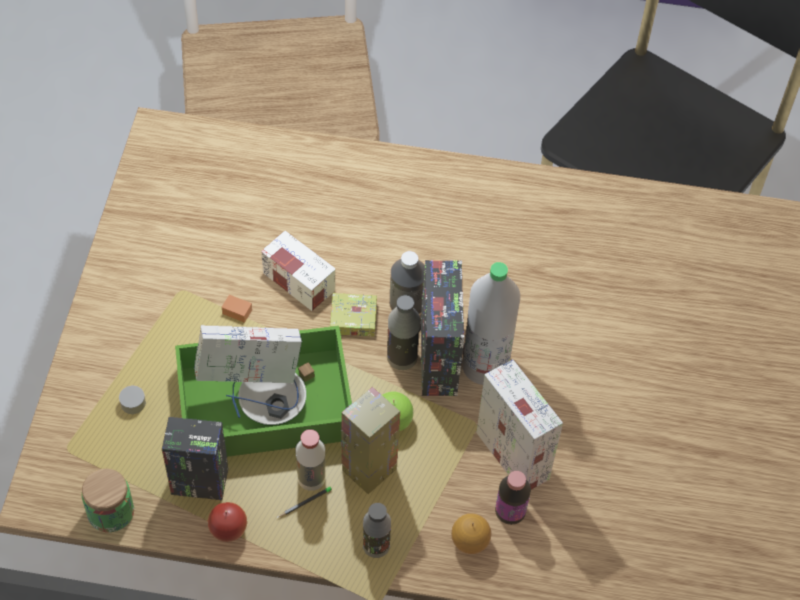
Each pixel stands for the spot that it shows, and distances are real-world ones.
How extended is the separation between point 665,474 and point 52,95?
217.7 cm

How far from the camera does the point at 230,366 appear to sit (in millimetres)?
2723

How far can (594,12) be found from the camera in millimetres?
4393

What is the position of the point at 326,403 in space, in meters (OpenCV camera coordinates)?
(-0.134, 0.189, 2.809)

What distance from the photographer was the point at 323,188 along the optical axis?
3091 mm

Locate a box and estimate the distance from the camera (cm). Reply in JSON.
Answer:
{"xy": [298, 270], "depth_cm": 288.8}

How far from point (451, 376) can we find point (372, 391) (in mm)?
230

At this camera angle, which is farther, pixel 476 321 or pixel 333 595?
pixel 333 595

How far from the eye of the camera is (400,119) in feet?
13.610

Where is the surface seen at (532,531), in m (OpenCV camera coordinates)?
(0.231, 0.404, 2.682)

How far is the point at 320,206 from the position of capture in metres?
3.066

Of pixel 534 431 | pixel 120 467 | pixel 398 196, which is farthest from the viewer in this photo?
pixel 398 196

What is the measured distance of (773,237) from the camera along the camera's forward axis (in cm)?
305.6

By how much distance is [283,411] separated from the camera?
9.054ft

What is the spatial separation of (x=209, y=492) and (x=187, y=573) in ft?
2.566

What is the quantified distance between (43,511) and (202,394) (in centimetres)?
35.2

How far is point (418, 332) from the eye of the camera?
2780 millimetres

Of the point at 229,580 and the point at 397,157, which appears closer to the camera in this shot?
the point at 397,157
